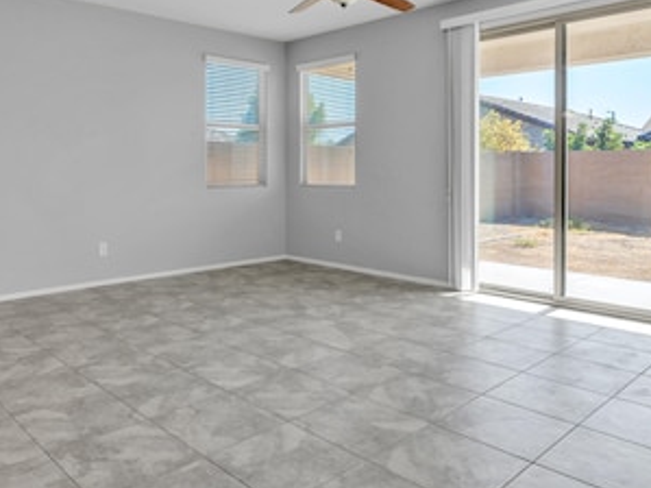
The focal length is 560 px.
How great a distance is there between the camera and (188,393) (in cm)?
287

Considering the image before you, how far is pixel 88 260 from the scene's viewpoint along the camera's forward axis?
5.12m

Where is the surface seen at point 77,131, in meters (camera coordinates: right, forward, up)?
(-2.28, 4.88, 1.04)

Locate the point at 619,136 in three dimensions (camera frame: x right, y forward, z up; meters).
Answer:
(2.18, 4.23, 0.83)

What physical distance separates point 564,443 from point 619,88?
9.48ft

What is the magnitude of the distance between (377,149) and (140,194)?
247cm

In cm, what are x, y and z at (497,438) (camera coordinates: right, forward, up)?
(70, 248, -78)

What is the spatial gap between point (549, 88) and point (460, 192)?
1145mm

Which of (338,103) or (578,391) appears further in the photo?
(338,103)

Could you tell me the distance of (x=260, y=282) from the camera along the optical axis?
5479mm

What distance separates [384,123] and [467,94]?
1.02m

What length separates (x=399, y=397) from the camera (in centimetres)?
287

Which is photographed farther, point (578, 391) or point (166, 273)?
point (166, 273)

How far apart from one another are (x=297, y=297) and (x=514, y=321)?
1.75 m

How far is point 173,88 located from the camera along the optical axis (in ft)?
18.1

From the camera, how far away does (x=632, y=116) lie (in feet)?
13.6

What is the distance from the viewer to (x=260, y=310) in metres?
4.45

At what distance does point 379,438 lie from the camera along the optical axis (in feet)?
8.06

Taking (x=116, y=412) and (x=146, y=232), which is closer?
(x=116, y=412)

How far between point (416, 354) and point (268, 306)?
1.48m

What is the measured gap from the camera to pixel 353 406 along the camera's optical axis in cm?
277

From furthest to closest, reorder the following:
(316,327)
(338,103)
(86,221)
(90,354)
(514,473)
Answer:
(338,103), (86,221), (316,327), (90,354), (514,473)

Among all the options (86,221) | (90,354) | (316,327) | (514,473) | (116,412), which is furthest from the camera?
(86,221)
